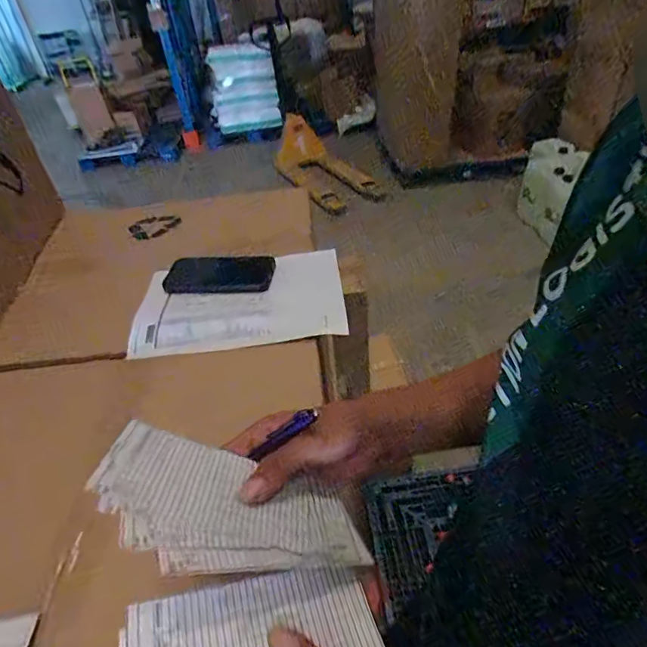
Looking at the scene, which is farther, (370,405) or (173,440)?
(370,405)

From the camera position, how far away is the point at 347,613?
0.29 meters

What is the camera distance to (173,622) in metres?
0.27

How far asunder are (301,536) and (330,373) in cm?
31.7

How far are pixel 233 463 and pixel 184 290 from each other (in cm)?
40.9

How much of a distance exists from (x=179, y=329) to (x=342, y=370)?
228mm

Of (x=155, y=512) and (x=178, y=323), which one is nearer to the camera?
(x=155, y=512)

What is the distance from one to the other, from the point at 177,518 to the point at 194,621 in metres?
0.06

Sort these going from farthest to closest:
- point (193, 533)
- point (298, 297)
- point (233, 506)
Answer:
point (298, 297)
point (233, 506)
point (193, 533)

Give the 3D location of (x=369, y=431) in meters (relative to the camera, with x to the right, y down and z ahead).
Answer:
(0.038, 0.089, 0.374)

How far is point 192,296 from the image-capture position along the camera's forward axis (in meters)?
0.68

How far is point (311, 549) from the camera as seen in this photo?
300mm

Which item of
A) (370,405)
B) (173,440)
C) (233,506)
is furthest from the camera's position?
(370,405)

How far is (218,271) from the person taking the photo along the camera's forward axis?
0.72 m

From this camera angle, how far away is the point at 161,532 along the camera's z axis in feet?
0.88

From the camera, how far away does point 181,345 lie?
1.964 ft

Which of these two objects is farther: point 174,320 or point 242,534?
point 174,320

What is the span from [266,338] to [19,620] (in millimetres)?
360

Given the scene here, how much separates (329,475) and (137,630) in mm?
157

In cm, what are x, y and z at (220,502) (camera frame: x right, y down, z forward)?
(-7.0, 12.1, 30.9)

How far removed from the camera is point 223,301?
67.1 cm

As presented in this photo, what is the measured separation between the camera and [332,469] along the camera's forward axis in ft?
1.18

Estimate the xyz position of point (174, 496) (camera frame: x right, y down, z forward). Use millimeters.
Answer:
(-98, 113, 299)
